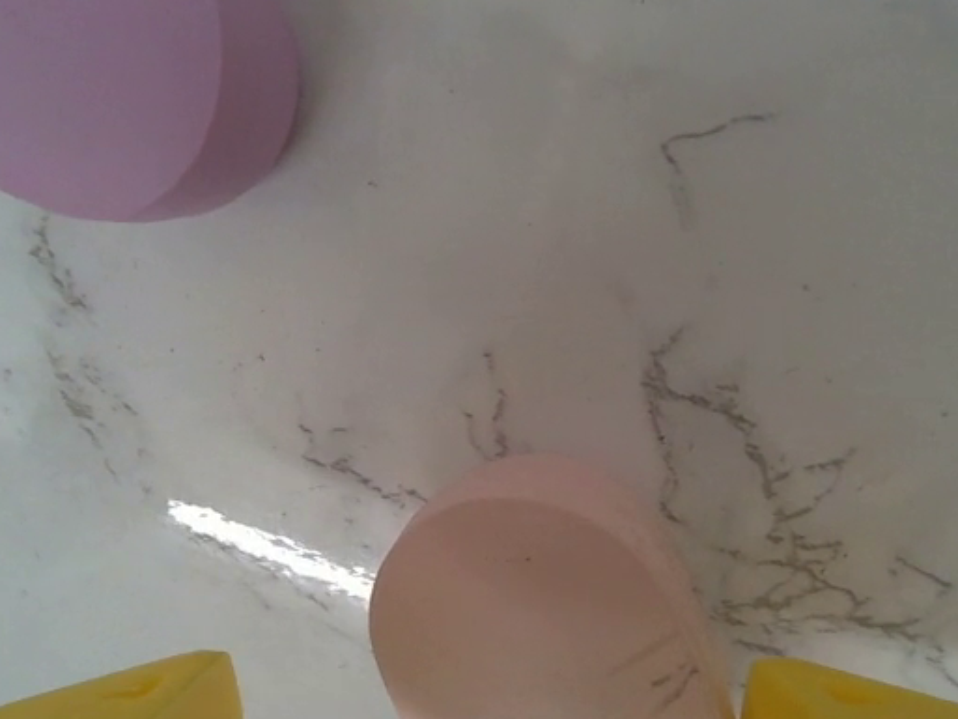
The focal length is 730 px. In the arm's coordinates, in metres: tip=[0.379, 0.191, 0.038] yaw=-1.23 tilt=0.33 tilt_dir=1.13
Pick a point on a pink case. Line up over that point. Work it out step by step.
Pink case: at (553, 663)
Spot straight below the gripper: (498, 678)
Error right in the picture ≈ 0.008 m
Error up in the picture ≈ 0.004 m
Picture right, in the arm's axes = (cos(yaw), sin(yaw)) = (cos(-1.23), sin(-1.23)) = (0.334, -0.942)
Picture up, in the arm's axes = (-sin(yaw), cos(yaw)) = (0.942, 0.334)
Move = error right × picture right + error up × picture up = 0.008 × (0.334, -0.942) + 0.004 × (0.942, 0.334) = (0.006, -0.006) m
Goal = tip + move = (0.379, 0.191) + (0.006, -0.006) = (0.385, 0.185) m
Distance to move = √(0.006² + (-0.006)²) = 0.008 m
Lined up before the move (within 0.02 m)? 0.008 < 0.02, so yes
